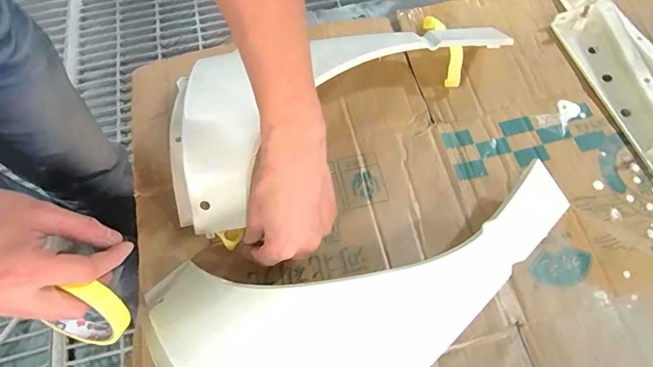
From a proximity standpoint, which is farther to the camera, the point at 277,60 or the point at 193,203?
the point at 193,203

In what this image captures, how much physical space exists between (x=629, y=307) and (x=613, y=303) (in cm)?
1.5

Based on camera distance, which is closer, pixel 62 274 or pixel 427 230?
pixel 62 274

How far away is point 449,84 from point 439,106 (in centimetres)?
2.9

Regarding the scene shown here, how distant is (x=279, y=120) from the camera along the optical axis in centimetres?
30.4

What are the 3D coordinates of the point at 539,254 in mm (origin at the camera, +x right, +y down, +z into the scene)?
(222, 74, 403)

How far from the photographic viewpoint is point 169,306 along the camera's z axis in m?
0.360

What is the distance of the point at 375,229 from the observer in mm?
418

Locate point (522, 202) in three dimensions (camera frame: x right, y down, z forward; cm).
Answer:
(19.5, 1.9, 38.4)

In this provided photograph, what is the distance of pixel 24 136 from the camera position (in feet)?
1.888

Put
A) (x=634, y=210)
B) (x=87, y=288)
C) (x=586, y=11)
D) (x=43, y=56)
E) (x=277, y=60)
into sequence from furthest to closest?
(x=43, y=56)
(x=586, y=11)
(x=634, y=210)
(x=87, y=288)
(x=277, y=60)

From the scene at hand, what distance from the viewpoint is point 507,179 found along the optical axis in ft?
1.435

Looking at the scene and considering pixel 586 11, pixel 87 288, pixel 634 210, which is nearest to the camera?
pixel 87 288

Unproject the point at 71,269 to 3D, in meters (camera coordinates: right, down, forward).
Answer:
(-0.184, 0.062, 0.303)

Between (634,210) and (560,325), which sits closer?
(560,325)

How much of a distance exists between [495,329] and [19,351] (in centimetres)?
115.9

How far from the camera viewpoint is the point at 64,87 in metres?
0.590

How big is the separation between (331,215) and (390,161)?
0.126m

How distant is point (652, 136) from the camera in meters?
0.429

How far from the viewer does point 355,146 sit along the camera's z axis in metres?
0.459

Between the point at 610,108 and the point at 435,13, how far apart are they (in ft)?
0.822

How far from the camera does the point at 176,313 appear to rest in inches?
13.99

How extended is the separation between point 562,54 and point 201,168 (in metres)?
0.470
